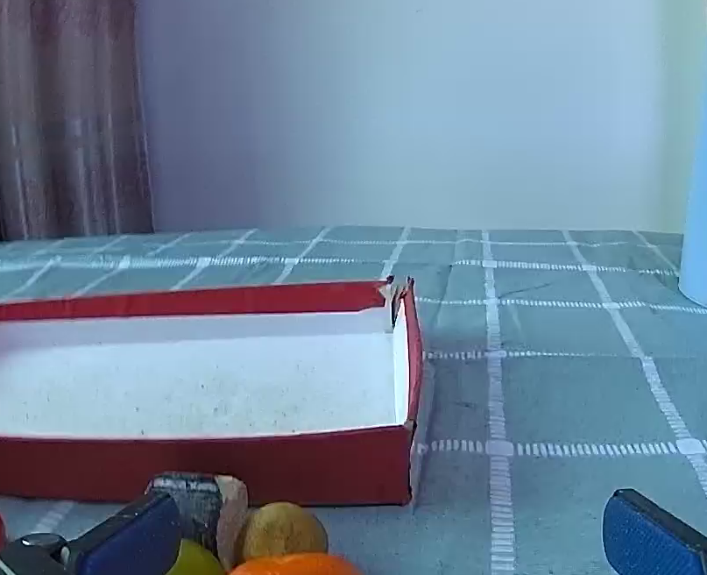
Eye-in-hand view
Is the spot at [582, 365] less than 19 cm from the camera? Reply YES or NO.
NO
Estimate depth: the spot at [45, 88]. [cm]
Depth: 127.9 cm.
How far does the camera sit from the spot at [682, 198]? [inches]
That's 40.7 in.
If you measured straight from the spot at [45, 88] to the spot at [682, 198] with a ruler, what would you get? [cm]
The distance is about 129.7 cm.
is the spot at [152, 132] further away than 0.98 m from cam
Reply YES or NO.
YES
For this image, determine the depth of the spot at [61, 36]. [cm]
About 127.0 cm from the camera.
